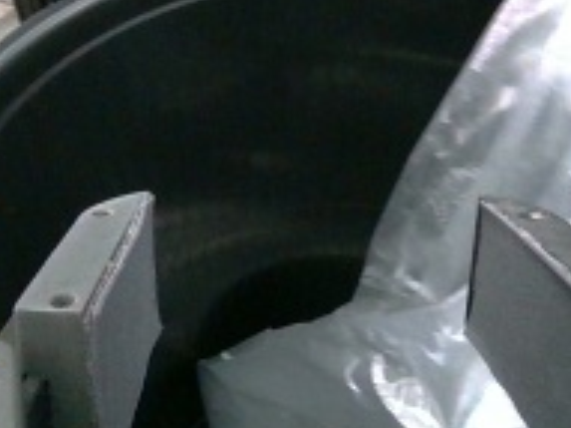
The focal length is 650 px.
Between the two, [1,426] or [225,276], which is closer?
[1,426]

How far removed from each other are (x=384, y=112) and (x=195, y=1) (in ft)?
0.29

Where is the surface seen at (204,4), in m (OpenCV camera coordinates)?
(-0.030, -0.076, 0.235)

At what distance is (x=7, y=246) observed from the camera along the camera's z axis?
0.19 meters

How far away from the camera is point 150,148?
0.24m

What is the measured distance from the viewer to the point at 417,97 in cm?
26.5

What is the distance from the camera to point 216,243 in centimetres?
26.7

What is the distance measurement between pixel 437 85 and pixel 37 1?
152.1 cm

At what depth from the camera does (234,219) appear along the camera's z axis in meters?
0.27

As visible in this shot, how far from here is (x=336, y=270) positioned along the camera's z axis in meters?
0.28

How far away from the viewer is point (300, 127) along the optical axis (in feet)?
0.88

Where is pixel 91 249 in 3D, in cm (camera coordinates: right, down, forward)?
(-2.6, 0.5, 8.6)

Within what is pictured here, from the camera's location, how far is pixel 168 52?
0.768ft

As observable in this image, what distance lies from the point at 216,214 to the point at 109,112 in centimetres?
6.4

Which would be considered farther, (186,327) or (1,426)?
(186,327)

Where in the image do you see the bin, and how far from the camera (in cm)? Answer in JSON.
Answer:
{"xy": [73, 73], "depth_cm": 20.9}

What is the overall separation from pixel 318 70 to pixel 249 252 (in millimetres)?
80
